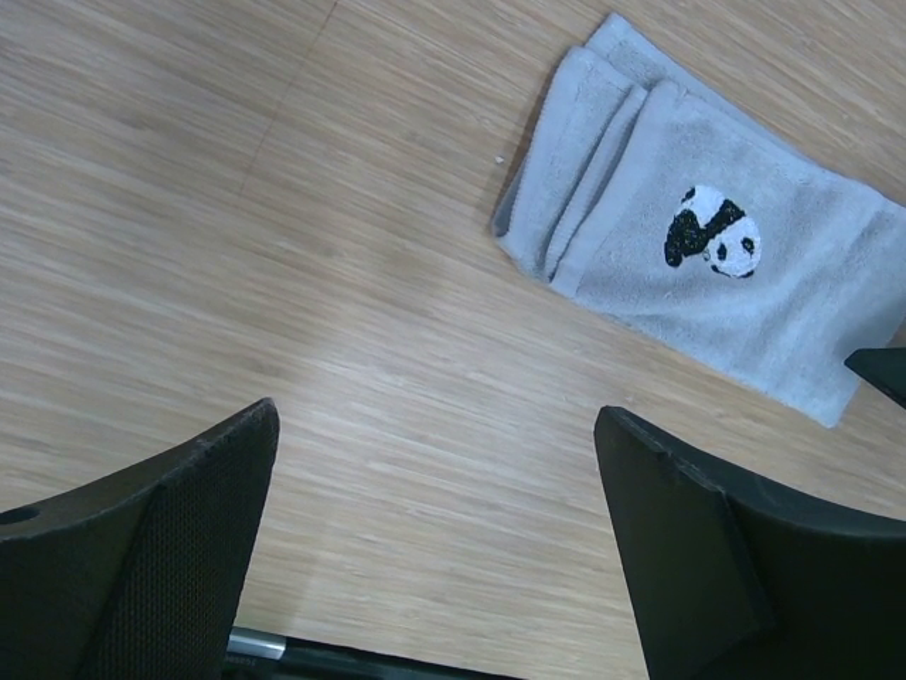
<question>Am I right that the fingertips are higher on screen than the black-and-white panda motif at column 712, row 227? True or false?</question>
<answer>False.</answer>
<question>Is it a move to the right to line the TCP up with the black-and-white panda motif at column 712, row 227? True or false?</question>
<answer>True</answer>
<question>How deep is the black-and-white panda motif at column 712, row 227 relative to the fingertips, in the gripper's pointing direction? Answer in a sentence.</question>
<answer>The axial distance from the jaws to the black-and-white panda motif at column 712, row 227 is 16.7 cm.</answer>
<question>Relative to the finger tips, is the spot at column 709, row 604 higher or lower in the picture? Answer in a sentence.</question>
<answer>The spot at column 709, row 604 is lower in the picture.</answer>
